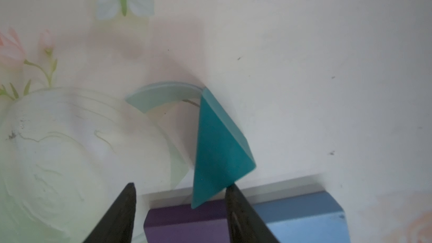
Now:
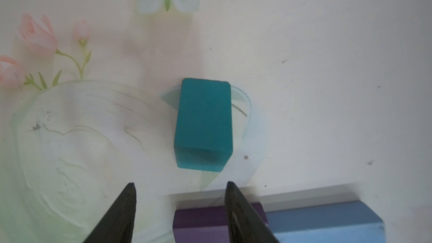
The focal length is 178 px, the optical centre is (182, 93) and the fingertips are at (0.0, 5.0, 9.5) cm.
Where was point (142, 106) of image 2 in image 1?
[109, 110]
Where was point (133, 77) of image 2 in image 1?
[98, 82]
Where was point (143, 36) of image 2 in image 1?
[104, 42]
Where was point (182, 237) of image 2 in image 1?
[154, 235]
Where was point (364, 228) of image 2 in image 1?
[325, 218]
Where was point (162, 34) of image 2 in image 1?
[121, 39]
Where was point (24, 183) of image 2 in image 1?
[5, 191]
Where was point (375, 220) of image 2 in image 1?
[336, 210]
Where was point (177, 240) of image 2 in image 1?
[149, 239]
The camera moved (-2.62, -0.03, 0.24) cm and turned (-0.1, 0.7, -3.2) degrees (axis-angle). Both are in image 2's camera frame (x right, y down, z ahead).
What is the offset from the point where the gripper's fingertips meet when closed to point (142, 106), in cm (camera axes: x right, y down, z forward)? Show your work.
Same point in image 1: (109, 110)
Lens distortion: small
Corrected for the turn = (109, 110) rotated by (0.1, -0.7, 3.2) degrees = (106, 106)
Parallax in x = 106 − 142 = -36 px
Pixels from centre = 106 − 182 = -76 px
Depth = (focal length × move right − pixels from centre × move ahead) ÷ parallax = (178 × (-2.62) − (-76) × 0.24) ÷ (-36) = (-466.36 − (-18.24)) ÷ (-36) = -448.12 ÷ (-36) = 12.4 cm
Right of the camera = (x − centre x) × depth ÷ focal length = (142 − 182) × 12.4 ÷ 178 = -2.8 cm
Down from the camera = (y − centre y) × depth ÷ focal length = (106 − 93) × 12.4 ÷ 178 = 0.9 cm
From the fingertips = (right, down, depth) − fingertips = (-2.8, 0.9, 12.4) − (0.0, 5.0, 9.5) = (-2.8, -4.1, 2.9) cm
Between the fingers? no
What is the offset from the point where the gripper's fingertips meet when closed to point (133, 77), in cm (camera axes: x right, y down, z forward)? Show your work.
Same point in image 1: (98, 82)
Lens distortion: small
Corrected for the turn = (98, 82) rotated by (0.1, -0.7, 3.2) degrees = (96, 77)
Parallax in x = 96 − 133 = -37 px
Pixels from centre = 96 − 182 = -86 px
Depth = (focal length × move right − pixels from centre × move ahead) ÷ parallax = (178 × (-2.62) − (-86) × 0.24) ÷ (-37) = (-466.36 − (-20.64)) ÷ (-37) = -445.72 ÷ (-37) = 12.0 cm
Right of the camera = (x − centre x) × depth ÷ focal length = (133 − 182) × 12.0 ÷ 178 = -3.3 cm
Down from the camera = (y − centre y) × depth ÷ focal length = (77 − 93) × 12.0 ÷ 178 = -1.1 cm
From the fingertips = (right, down, depth) − fingertips = (-3.3, -1.1, 12.0) − (0.0, 5.0, 9.5) = (-3.3, -6.1, 2.5) cm
Between the fingers? no
